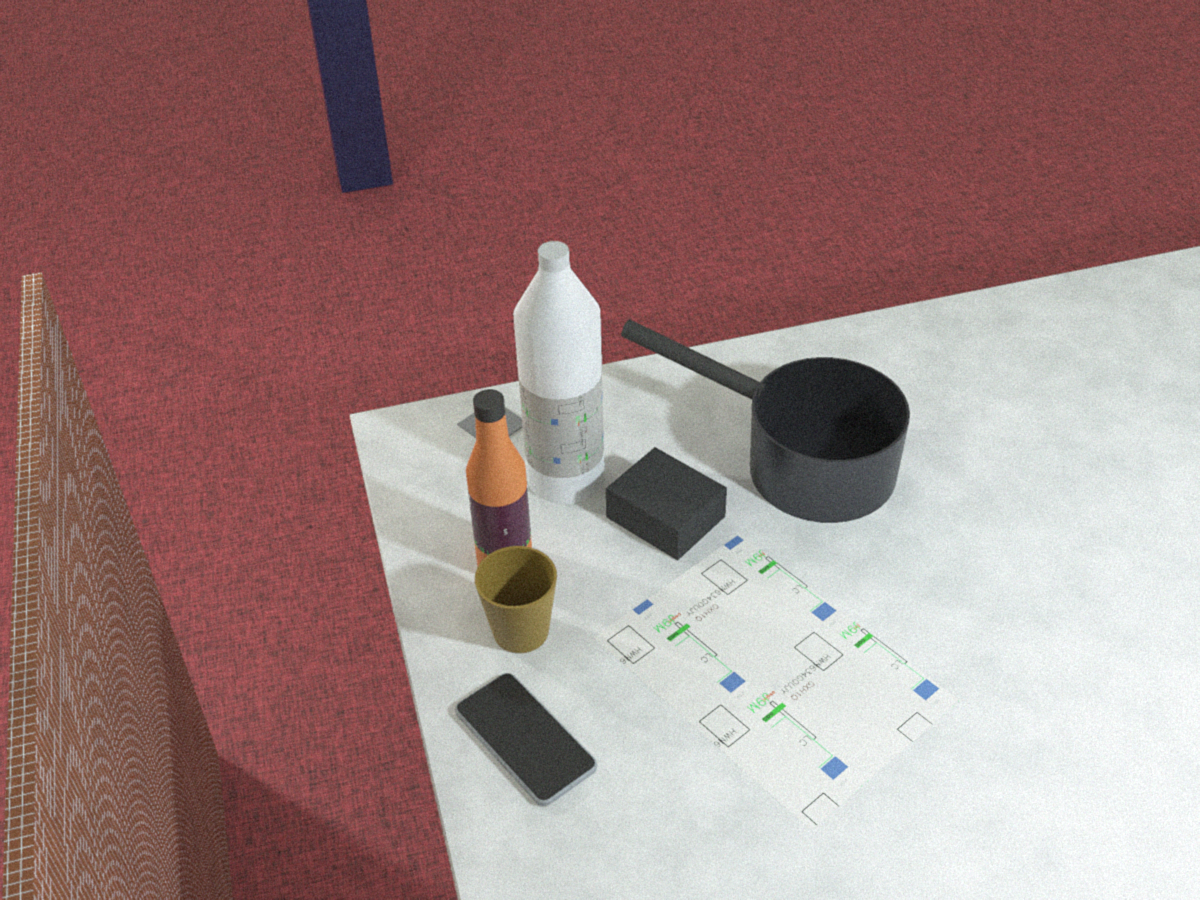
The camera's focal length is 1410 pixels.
[request] depth from camera for the spot at (914,321)
(in feet)
[reply] 5.8ft
[request] What's the distance to the bottle located at (496,481) from the camera position (feet)?
[reply] 4.5ft
[request] what is distance of the cup located at (517,586) to the camera
(in feet)
[reply] 4.7ft
[request] Give me the range from the camera to the phone located at (526,739). (in feet)
[reply] 4.4ft
[request] Given the spot at (752,362) and the spot at (693,660), return the one closer to the camera.
[reply] the spot at (693,660)
[request] Find out if the spot at (367,269) is farther than 4ft from the camera
[reply] yes
